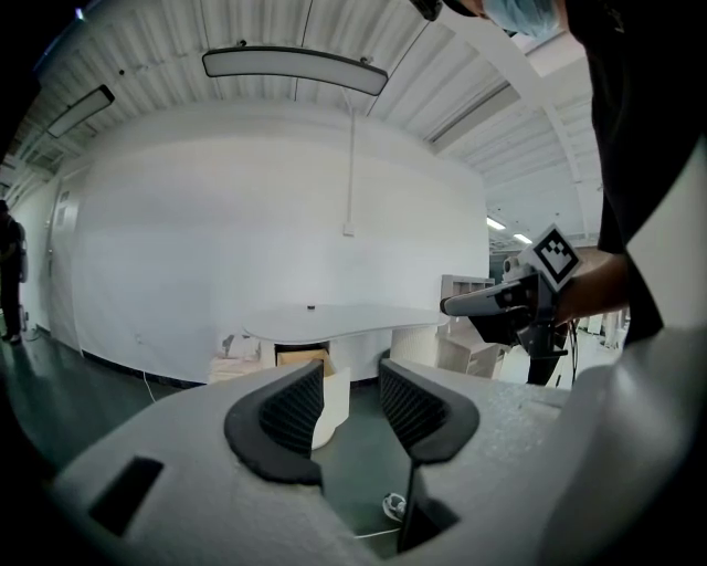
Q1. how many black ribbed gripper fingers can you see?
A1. Two

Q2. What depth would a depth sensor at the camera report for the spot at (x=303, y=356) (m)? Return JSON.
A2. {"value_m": 0.721}

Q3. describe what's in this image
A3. A wide-angle view past a gripper's black ribbed fingers shows a white-walled room with a white table, and a masked person on the right with a device bearing a square black-and-white marker at their hand.

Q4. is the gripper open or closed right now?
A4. Open

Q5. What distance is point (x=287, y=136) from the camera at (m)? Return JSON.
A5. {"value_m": 1.064}

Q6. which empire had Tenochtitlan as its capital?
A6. The Aztec Empire

